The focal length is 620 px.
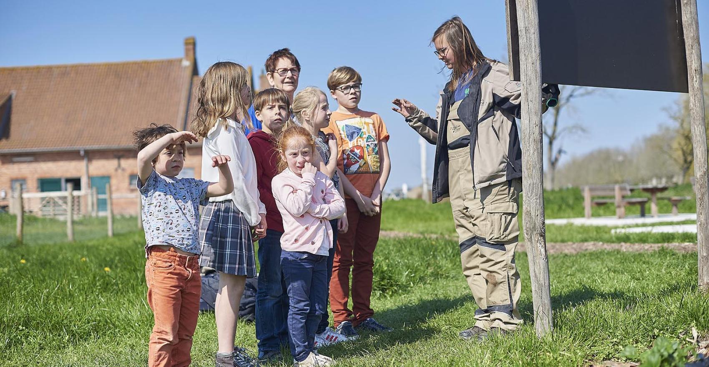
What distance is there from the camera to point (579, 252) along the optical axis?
898cm

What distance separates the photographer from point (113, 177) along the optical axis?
106ft

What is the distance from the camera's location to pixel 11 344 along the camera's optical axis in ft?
16.5

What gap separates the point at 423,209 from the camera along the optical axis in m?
20.0

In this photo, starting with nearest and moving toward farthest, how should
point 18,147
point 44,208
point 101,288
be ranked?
point 101,288, point 44,208, point 18,147

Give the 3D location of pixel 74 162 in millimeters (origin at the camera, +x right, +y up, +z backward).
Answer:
(-14593, 1074, -32250)

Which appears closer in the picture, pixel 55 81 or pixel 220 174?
pixel 220 174

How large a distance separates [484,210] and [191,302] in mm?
2032

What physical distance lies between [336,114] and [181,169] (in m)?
1.60

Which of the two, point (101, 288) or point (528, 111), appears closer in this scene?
point (528, 111)

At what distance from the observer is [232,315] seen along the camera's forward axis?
3885 mm

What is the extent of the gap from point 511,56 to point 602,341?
174 centimetres

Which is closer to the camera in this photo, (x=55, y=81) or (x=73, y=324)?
(x=73, y=324)

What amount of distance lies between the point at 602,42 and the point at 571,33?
322 millimetres

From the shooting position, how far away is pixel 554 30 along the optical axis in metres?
3.79

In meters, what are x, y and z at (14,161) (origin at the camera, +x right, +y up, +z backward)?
(-17.70, 1.16, -32.25)

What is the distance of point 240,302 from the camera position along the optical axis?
5539mm

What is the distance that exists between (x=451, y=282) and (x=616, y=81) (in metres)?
3.49

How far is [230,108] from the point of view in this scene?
382cm

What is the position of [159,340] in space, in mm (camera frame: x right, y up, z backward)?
(-1069, -859, -3393)

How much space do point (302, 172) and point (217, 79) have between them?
2.60ft

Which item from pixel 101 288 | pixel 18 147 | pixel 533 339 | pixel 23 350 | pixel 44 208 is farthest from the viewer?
pixel 18 147

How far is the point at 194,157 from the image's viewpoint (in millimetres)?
32312
